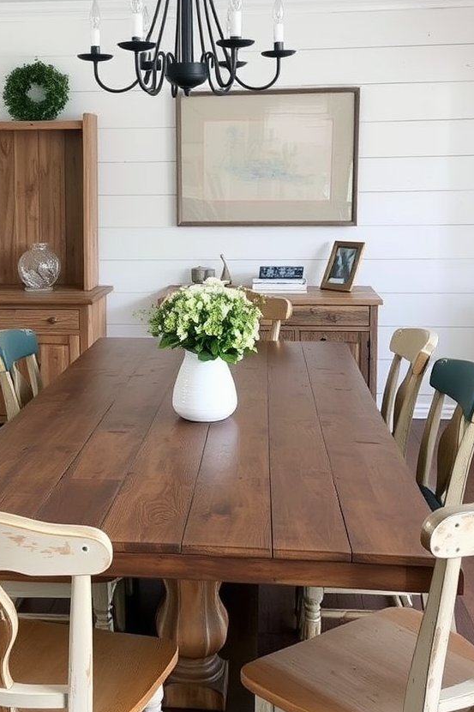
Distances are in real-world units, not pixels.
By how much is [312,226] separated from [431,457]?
2719mm

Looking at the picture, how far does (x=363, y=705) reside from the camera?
1.77 m

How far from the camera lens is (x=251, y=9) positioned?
508 cm

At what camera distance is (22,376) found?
134 inches

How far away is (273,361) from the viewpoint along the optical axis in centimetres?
344

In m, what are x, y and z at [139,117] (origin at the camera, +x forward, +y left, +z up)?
(5.24, 0.57, 1.40)

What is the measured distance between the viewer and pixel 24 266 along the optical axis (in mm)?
5100

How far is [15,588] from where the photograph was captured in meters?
2.24

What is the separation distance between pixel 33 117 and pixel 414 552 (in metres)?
4.05

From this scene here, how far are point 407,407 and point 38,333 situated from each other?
8.35ft

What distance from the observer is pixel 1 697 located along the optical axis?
1542 millimetres

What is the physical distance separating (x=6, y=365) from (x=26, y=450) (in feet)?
2.54

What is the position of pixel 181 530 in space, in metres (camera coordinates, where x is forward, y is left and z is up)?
(1.76, 0.11, -0.33)

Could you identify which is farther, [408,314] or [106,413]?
[408,314]

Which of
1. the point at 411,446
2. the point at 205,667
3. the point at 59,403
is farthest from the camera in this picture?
the point at 411,446

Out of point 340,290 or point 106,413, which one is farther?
point 340,290

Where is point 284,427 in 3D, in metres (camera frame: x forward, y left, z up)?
(2.50, -0.13, -0.19)

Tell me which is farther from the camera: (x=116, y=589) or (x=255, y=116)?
(x=255, y=116)

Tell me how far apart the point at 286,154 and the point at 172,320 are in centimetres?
311

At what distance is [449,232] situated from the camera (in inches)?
209

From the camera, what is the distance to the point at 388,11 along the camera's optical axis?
509 centimetres

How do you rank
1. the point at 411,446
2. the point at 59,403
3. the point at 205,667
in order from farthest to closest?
the point at 411,446 > the point at 59,403 > the point at 205,667

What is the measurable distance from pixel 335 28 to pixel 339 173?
81 cm
